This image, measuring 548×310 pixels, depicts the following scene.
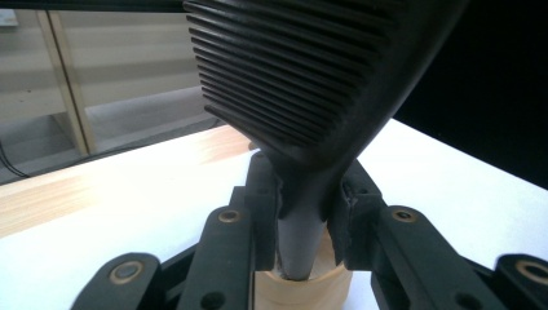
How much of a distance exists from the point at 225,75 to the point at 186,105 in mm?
1729

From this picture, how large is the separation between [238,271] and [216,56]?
2.10 inches

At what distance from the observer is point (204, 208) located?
0.28m

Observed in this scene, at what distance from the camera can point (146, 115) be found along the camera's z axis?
1554mm

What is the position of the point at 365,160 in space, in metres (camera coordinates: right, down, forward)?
(0.124, 0.008, 0.385)

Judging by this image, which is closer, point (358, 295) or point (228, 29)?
point (228, 29)

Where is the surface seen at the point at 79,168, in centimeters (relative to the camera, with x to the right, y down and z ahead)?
(-22.9, 1.6, 32.8)

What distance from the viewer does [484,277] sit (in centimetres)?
6.2

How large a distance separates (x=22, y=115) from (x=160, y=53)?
59.3 centimetres

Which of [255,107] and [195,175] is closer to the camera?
[255,107]

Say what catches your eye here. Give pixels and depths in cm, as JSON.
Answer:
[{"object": "black plastic comb", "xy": [304, 84], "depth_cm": 6.5}]

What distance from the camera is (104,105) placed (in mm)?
1268

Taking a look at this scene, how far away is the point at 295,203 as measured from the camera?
0.09 meters

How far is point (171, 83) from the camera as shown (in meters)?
1.42

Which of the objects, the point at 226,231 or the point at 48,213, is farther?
the point at 48,213

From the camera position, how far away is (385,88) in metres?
0.06

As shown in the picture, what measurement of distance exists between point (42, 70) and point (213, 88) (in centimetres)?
131.8

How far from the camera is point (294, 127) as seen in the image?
0.07m
